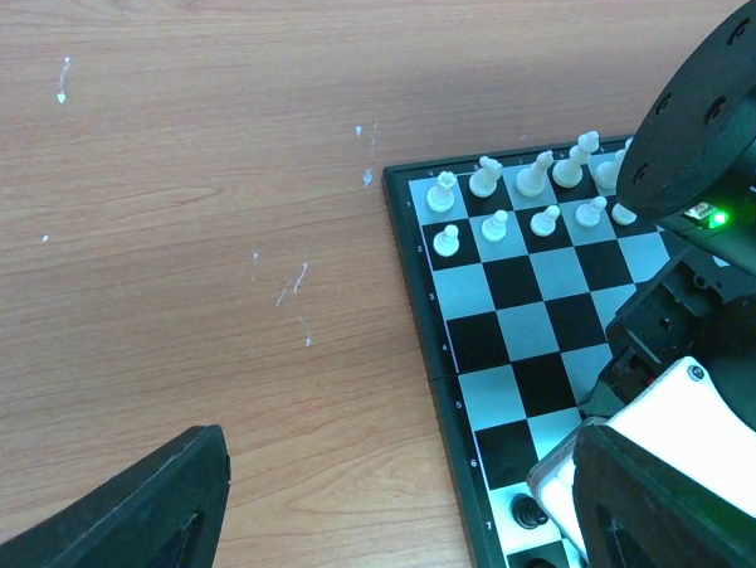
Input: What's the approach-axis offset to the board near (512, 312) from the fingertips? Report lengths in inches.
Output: 7 in
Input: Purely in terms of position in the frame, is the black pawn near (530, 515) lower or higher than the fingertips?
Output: lower
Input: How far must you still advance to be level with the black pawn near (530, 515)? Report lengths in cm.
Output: 11 cm
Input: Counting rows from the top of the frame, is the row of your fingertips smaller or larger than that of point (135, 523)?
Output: smaller
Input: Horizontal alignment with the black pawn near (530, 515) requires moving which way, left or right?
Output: right
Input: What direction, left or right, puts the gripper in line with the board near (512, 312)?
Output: right
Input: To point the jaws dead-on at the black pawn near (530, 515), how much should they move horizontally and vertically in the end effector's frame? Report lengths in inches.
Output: right by 3 in; down by 6 in
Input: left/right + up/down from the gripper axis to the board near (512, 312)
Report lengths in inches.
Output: right by 3 in; down by 3 in
